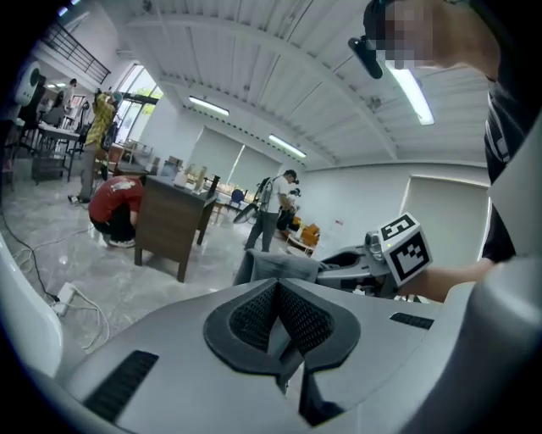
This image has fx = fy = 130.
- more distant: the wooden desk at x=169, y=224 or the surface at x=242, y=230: the surface at x=242, y=230
